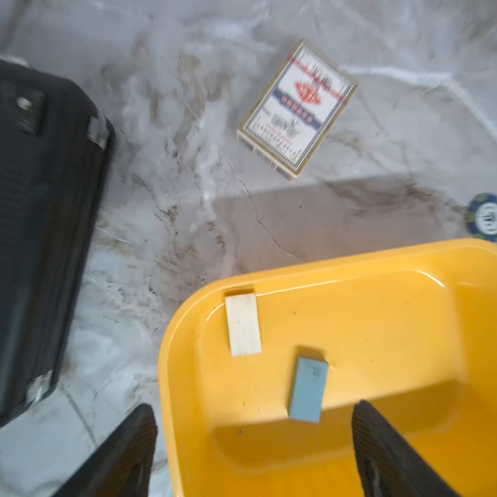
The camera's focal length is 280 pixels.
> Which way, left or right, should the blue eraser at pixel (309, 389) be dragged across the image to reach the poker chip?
Right
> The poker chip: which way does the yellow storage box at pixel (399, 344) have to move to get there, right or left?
Right
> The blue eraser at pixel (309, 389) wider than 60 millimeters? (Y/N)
N
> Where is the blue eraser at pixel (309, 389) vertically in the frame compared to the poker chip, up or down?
Down
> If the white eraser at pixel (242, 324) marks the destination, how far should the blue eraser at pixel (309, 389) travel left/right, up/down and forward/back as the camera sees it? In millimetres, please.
Left by 52 millimeters, up by 46 millimeters and back by 1 millimeter
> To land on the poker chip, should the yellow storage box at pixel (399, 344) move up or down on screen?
Up
